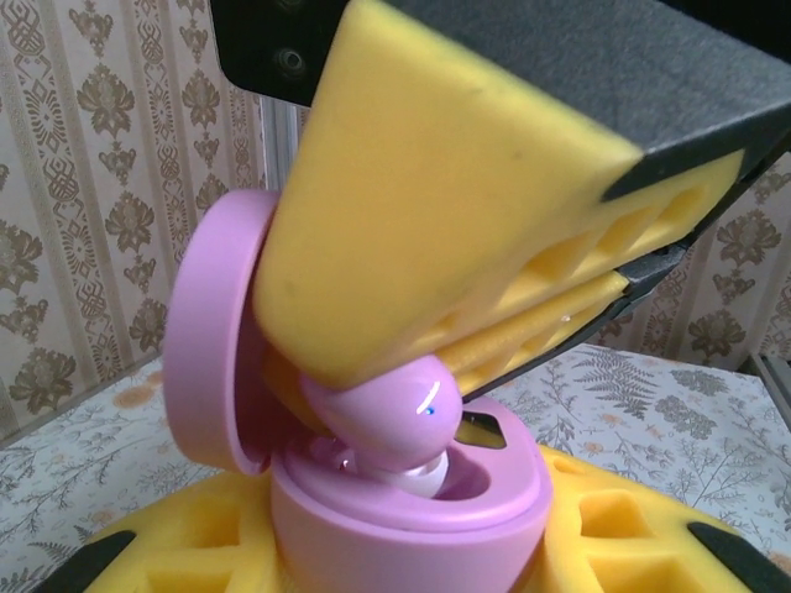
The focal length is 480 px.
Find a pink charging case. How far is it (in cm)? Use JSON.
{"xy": [352, 534], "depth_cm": 5.2}
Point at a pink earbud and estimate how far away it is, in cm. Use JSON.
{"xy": [399, 419], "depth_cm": 5.2}
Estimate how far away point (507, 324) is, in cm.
7.0
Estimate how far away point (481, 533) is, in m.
0.05
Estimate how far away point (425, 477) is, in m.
0.06
